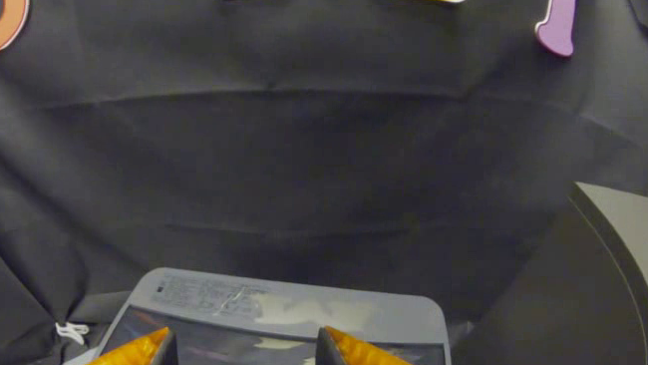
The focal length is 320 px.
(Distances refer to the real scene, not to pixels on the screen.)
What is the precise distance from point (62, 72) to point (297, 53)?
0.414 metres

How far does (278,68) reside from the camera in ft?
1.453

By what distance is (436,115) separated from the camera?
19.77 inches

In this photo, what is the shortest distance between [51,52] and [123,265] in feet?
2.146

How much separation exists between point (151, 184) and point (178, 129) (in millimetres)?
161

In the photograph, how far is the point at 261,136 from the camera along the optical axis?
1.683 ft

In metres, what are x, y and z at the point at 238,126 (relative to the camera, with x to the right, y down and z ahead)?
(-0.134, -0.106, 0.499)

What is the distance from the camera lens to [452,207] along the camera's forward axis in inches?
24.78

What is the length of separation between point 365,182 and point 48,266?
3.024 ft

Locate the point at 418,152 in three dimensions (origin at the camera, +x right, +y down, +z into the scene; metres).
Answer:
(0.167, -0.062, 0.547)

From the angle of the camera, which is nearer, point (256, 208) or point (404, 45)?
point (404, 45)

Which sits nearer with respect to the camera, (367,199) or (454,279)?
(367,199)

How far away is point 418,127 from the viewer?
0.516 m

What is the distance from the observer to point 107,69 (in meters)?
0.409

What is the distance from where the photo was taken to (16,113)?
1.365ft

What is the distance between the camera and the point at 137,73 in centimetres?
42.4
